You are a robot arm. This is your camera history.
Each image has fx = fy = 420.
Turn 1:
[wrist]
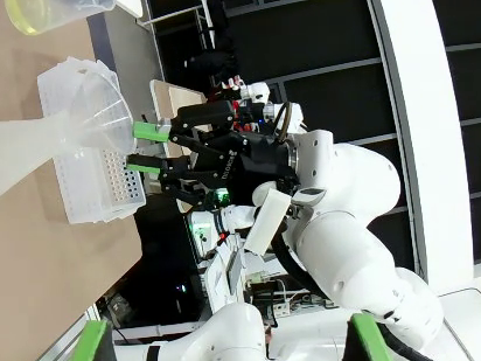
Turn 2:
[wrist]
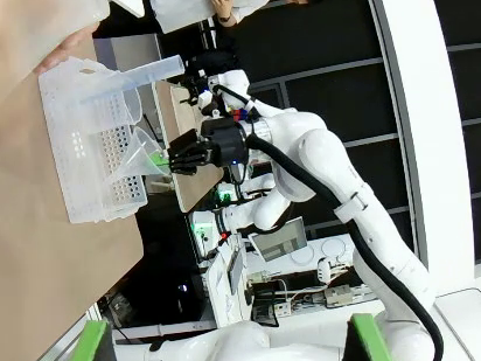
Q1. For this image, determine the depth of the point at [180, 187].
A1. 6.1ft

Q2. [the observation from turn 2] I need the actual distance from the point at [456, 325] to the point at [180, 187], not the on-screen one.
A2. 10.9ft

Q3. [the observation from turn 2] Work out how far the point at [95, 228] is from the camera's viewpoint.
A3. 2.5ft

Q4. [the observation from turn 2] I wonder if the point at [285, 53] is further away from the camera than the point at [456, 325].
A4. Yes

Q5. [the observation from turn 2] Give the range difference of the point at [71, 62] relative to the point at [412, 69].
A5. -12.1ft

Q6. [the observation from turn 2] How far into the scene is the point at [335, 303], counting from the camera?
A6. 15.3ft

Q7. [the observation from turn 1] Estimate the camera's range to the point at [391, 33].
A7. 14.3ft

